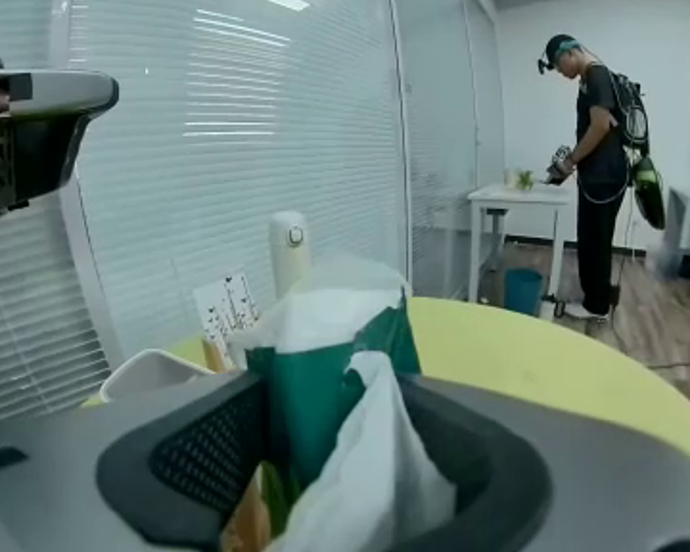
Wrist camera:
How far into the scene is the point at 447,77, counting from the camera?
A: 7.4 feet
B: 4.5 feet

B

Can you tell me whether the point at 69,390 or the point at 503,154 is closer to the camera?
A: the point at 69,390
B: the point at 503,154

A

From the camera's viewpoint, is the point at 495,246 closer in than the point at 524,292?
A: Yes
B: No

B

